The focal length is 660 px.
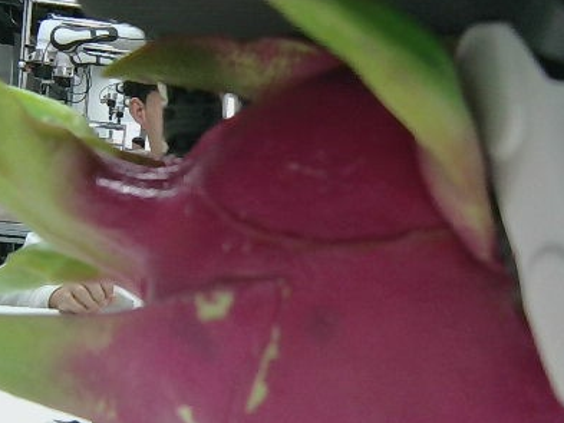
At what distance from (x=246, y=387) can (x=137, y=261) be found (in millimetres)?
28

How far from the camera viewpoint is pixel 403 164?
96mm

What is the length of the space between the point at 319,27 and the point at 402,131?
0.064 ft

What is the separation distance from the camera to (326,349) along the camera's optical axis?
96mm

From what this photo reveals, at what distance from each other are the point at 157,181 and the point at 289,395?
1.61 inches

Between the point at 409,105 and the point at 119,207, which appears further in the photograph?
the point at 119,207

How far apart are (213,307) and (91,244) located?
0.027 metres

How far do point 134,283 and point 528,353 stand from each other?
64 mm

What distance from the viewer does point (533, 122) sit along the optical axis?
0.258 ft

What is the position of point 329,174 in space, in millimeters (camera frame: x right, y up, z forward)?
(7, 5, 98)

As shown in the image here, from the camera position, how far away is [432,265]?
9.5 cm

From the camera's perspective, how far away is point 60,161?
0.113 meters

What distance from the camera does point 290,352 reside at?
98 mm

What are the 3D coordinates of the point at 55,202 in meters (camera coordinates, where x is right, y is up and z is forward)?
(-0.039, 0.001, 0.113)

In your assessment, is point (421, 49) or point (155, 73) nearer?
point (421, 49)

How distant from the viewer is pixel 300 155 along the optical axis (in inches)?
3.92

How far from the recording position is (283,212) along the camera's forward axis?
0.327 ft

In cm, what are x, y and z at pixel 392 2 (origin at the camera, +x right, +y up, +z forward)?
(1.5, 2.8, 9.0)

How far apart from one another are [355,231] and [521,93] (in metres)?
0.030

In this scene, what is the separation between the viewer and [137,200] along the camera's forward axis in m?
0.110
